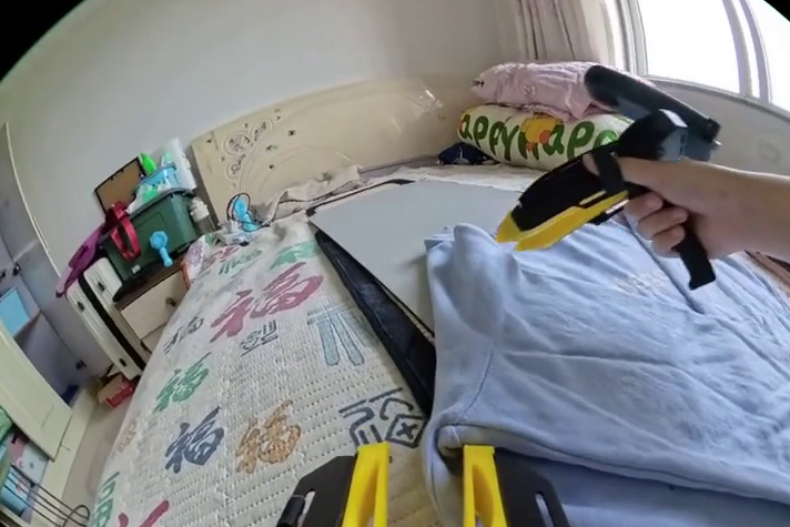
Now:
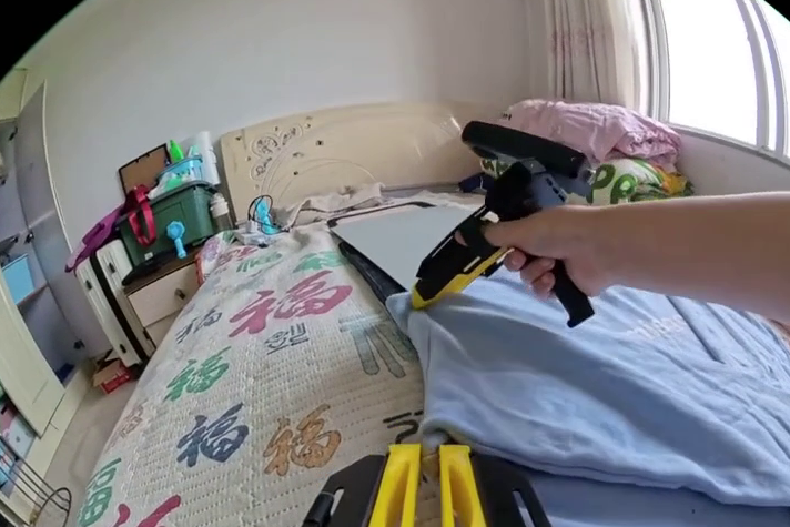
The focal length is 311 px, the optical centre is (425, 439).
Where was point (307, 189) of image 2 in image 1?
[285, 180]
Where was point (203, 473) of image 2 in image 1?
[186, 477]
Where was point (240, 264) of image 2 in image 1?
[222, 266]
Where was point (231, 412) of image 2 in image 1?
[210, 416]
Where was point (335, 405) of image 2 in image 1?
[297, 400]
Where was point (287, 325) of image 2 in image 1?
[261, 324]
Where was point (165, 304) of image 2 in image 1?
[158, 314]
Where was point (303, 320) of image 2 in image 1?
[275, 316]
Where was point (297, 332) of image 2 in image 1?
[269, 330]
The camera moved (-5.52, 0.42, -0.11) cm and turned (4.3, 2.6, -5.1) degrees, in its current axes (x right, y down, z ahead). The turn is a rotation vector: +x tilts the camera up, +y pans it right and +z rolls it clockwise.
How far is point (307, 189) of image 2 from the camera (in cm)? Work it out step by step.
Same point in image 1: (285, 180)
Lens distortion: too large to triangulate
Depth by eye ≈ 155.7 cm
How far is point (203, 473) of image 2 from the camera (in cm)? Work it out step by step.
Same point in image 1: (186, 477)
Lens distortion: too large to triangulate
Depth by eye ≈ 27.8 cm
